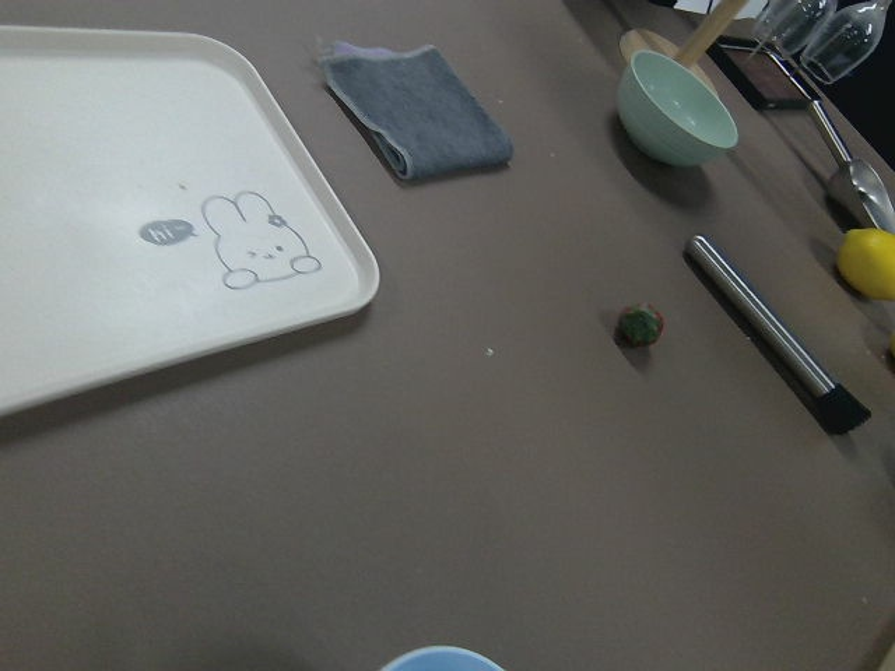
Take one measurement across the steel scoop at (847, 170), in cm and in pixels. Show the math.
True size ≈ 6.1 cm
Edge pixels: (826, 187), (862, 159)
Size in the image = √((862 − 826)² + (187 − 159)²) = 46 px
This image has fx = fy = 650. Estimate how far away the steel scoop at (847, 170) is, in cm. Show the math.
Depth = focal length × true size / size in the image = 650 × 6.1 / 46 = 86.2 cm
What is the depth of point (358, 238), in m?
0.396
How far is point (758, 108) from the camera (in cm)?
90.3
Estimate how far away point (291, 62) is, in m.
0.476
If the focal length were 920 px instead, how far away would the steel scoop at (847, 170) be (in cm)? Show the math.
Depth = focal length × true size / size in the image = 920 × 6.1 / 46 = 122.0 cm
